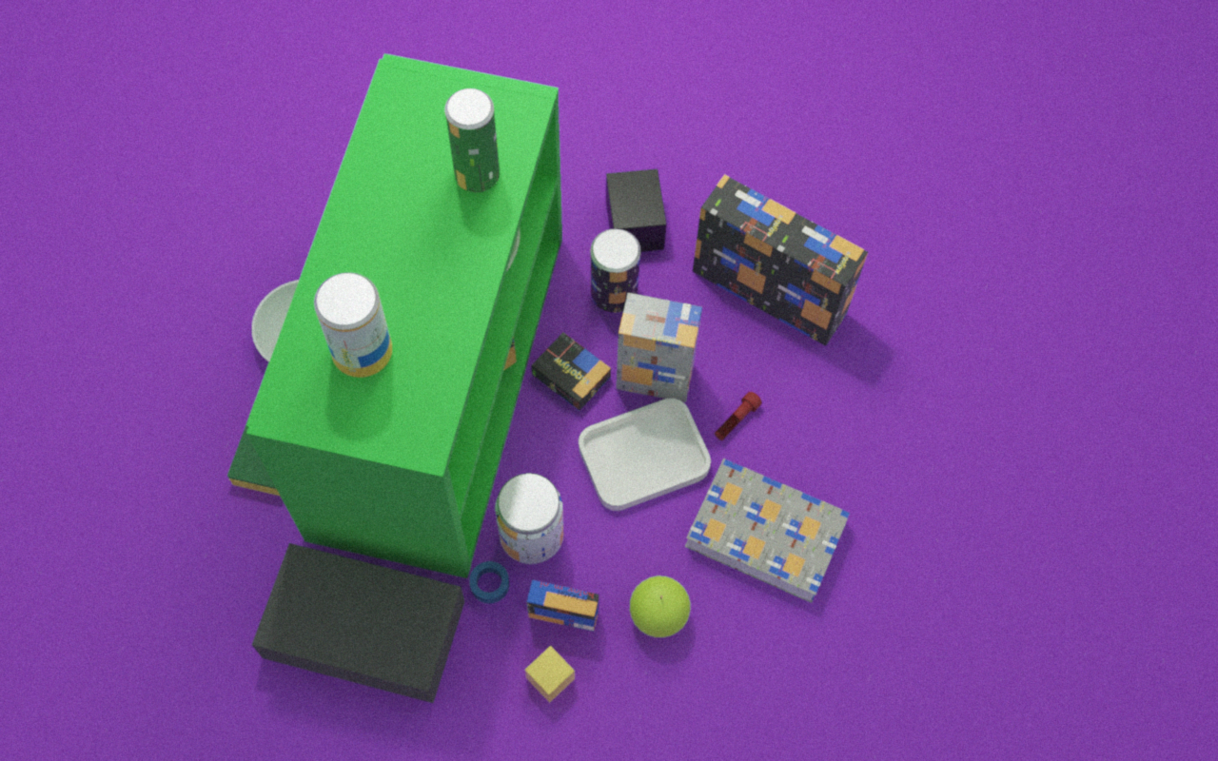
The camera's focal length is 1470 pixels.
**Question:** How far off is the spot at (555, 688) from whoever took this picture?
**Answer:** 1.77 m

**Question:** which one is more distant the spot at (69, 141) or the cube @ (550, 673)
**Answer:** The spot at (69, 141)

**Question:** For the spot at (640, 203) and the spot at (383, 659), whose distance to the camera is larger?
**Answer:** The spot at (640, 203)

**Question:** What depth does the camera see the box @ (657, 346) at?
**Answer:** 1.84 m

**Question:** Find the real distance, not the image one, between the box @ (657, 346) and the spot at (555, 688).
**Answer:** 0.44 m

